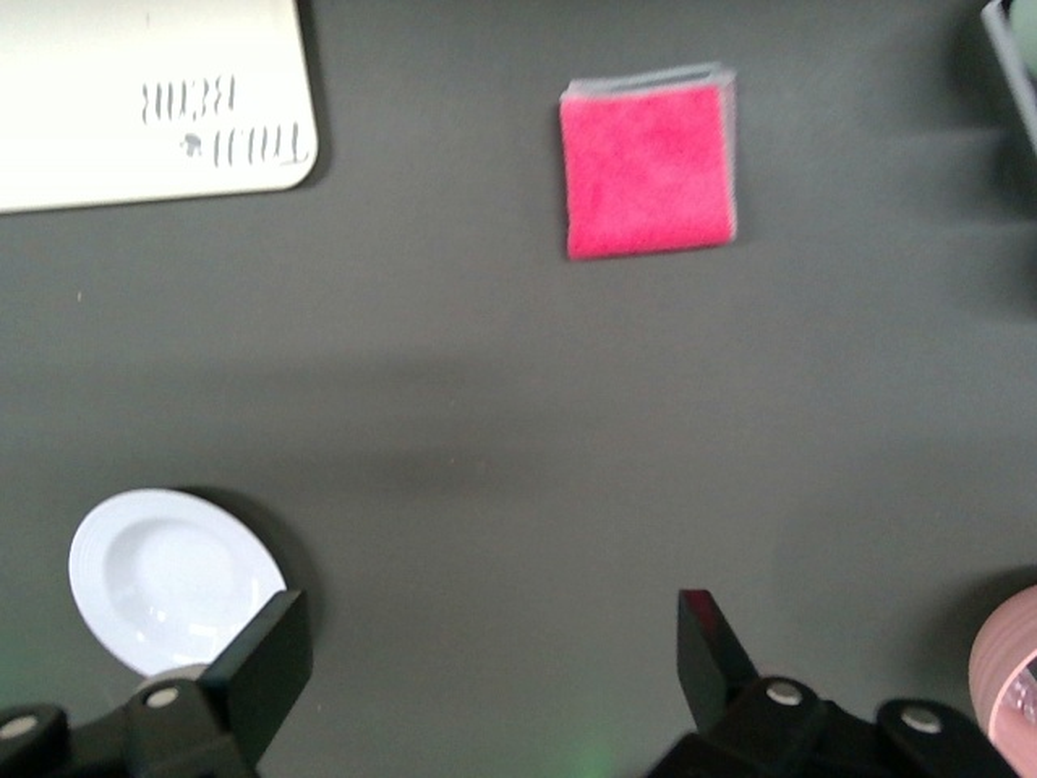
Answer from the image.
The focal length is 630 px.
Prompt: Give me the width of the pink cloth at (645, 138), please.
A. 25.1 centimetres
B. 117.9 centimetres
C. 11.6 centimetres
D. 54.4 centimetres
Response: C

